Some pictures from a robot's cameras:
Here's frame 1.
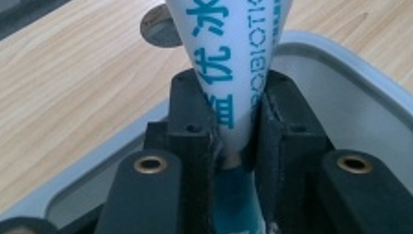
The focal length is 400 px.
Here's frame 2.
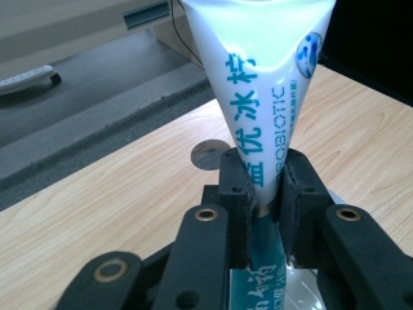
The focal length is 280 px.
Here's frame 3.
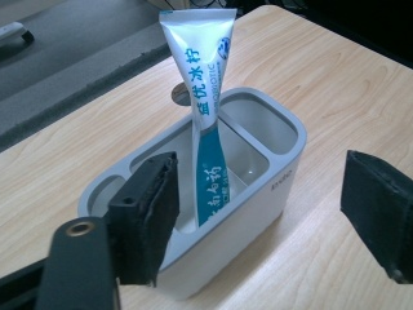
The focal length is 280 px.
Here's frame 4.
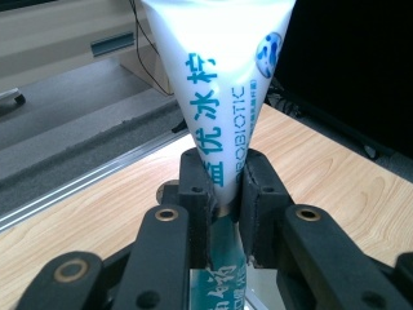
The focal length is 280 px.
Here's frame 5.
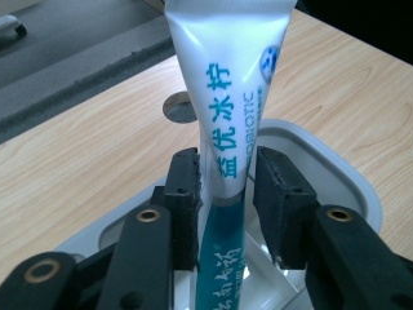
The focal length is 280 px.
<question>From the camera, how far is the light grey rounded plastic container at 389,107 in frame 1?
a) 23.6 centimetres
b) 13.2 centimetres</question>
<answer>b)</answer>
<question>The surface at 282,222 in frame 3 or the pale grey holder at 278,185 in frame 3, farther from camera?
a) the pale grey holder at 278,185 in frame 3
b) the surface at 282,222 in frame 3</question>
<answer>b)</answer>
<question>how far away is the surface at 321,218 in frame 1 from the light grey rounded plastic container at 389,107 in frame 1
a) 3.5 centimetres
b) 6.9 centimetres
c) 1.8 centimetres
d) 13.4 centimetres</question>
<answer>b)</answer>
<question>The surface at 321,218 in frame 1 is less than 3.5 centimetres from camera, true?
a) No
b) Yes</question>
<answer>a)</answer>
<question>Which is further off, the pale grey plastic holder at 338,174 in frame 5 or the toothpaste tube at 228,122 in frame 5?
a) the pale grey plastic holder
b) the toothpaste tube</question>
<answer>a)</answer>
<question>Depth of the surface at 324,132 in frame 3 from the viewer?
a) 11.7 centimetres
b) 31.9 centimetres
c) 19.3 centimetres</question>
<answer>b)</answer>
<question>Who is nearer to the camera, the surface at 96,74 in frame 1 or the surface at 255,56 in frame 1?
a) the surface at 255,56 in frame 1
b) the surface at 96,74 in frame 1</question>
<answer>a)</answer>
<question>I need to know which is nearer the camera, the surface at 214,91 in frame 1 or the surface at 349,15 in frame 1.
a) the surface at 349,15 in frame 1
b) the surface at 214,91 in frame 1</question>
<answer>b)</answer>
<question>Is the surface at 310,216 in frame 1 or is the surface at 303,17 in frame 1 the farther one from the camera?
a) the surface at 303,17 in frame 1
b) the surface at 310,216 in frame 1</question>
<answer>a)</answer>
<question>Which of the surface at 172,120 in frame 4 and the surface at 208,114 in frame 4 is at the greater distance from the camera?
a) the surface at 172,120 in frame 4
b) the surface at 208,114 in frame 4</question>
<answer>a)</answer>
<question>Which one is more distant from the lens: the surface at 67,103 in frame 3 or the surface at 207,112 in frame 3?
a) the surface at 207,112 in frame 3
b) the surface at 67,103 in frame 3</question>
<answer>b)</answer>
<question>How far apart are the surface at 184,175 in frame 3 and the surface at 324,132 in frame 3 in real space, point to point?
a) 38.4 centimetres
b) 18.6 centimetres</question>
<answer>b)</answer>
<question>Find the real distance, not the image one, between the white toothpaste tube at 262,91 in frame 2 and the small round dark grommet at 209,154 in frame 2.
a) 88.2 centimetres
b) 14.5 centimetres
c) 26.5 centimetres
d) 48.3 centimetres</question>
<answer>c)</answer>
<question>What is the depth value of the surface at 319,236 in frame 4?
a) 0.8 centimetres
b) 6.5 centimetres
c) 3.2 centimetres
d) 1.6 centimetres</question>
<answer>b)</answer>
